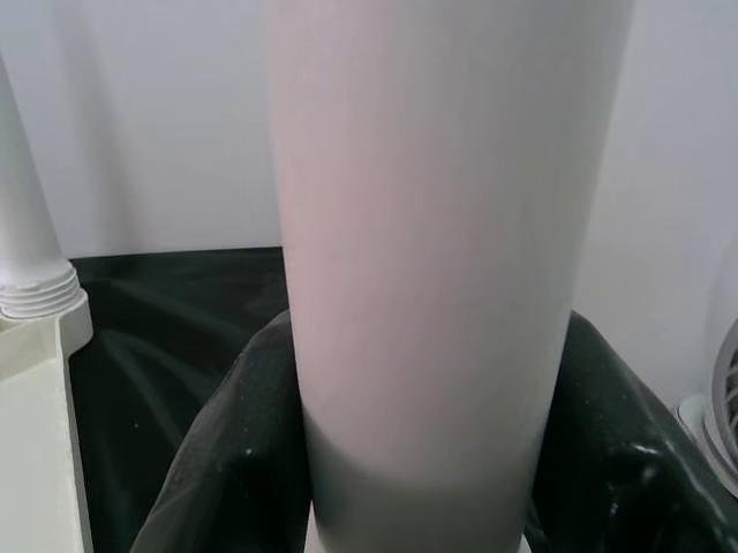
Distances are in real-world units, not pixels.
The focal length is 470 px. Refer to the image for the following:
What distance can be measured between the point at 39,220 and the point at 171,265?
0.159 meters

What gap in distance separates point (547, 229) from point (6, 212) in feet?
1.444

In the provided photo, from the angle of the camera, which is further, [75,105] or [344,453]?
[75,105]

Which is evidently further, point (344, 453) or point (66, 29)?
point (66, 29)

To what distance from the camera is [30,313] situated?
0.390 m

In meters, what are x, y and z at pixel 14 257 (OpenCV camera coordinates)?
(-0.289, -0.011, 0.379)

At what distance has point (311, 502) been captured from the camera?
2.76 inches

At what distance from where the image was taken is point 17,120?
14.22 inches

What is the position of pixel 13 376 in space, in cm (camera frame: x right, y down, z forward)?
(-29.3, 8.6, 38.3)

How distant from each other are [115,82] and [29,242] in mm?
194

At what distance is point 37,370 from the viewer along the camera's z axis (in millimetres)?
393

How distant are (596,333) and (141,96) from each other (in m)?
0.528

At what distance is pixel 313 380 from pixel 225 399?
1.3 centimetres

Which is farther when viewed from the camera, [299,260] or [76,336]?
[76,336]

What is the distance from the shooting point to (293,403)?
6.3cm

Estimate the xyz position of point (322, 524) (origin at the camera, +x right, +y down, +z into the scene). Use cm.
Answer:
(-0.7, 3.8, 7.0)

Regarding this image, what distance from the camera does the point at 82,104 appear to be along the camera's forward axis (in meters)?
0.474

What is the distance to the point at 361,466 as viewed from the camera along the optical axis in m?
0.059

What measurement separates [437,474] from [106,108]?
542mm

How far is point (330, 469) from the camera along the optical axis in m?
0.063

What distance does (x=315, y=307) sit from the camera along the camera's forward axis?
2.23 inches
